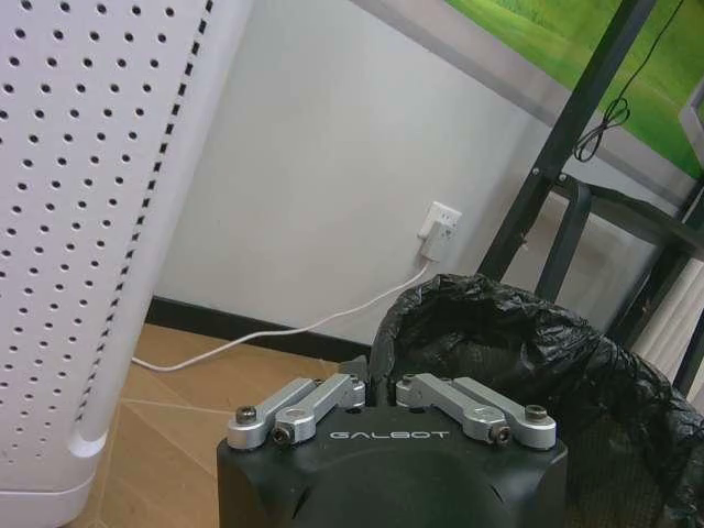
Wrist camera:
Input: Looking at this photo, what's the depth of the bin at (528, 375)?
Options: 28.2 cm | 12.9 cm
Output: 28.2 cm
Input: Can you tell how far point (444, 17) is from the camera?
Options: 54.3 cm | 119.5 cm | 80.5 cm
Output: 80.5 cm
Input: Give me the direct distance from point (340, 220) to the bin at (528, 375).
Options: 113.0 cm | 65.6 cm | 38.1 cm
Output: 65.6 cm
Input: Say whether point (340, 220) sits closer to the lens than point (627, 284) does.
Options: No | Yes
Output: Yes
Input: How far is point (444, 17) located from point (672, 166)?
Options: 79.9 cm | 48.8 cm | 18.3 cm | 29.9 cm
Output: 79.9 cm
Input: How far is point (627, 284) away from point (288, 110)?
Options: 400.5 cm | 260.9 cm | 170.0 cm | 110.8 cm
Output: 110.8 cm
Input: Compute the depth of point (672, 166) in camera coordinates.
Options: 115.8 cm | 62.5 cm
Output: 115.8 cm
